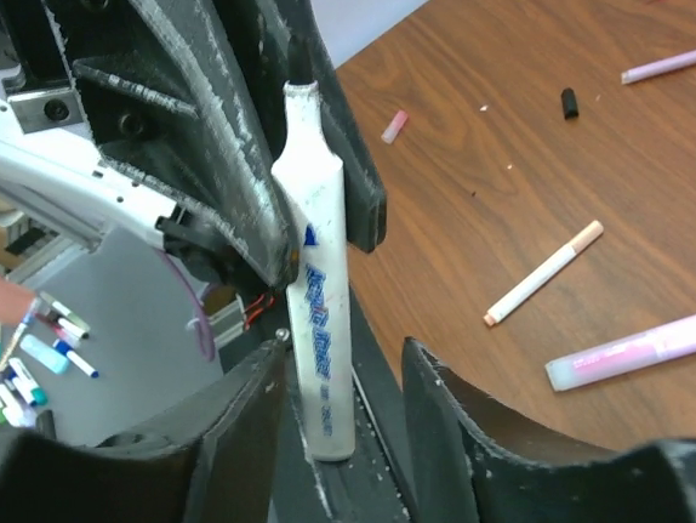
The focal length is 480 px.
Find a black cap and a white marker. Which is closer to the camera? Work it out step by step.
Black cap: pixel (300, 60), depth ≈ 8.7 cm
White marker: pixel (542, 274), depth ≈ 39.3 cm
Comparison: 8.7 < 39.3
Answer: black cap
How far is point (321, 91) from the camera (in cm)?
9.2
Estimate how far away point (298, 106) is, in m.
0.087
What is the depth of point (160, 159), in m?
0.118
